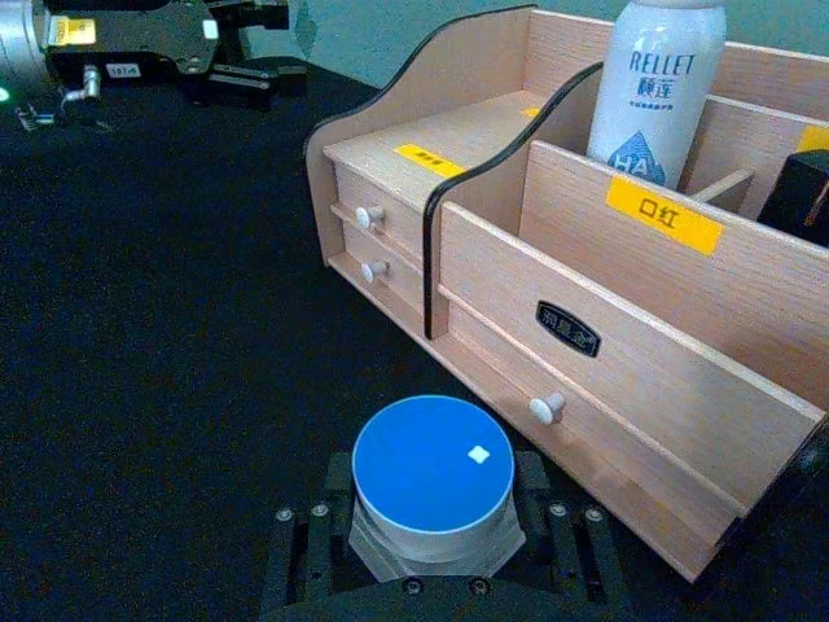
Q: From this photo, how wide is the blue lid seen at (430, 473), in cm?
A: Around 4.7 centimetres across.
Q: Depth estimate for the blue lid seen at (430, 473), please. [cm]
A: Maybe 14.8 centimetres.
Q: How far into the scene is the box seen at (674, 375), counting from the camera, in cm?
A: Its depth is about 16.6 centimetres.
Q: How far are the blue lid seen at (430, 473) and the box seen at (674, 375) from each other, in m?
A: My estimate is 0.086 metres.
